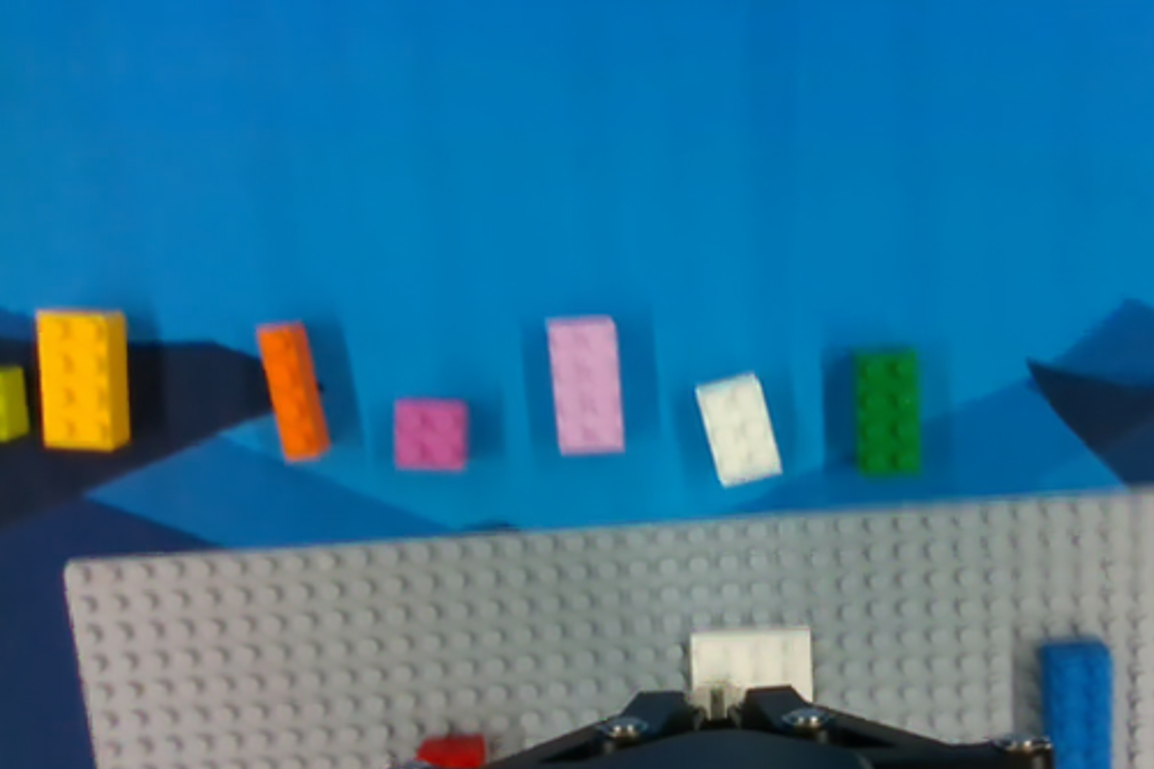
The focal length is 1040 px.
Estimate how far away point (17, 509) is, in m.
0.27
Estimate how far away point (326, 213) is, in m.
0.26
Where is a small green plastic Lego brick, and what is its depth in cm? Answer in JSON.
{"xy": [889, 423], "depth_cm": 26.6}
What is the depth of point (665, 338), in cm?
26.8
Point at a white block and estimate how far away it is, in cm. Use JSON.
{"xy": [730, 400], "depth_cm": 26.2}
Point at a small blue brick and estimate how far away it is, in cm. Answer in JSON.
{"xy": [1074, 659], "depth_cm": 27.8}
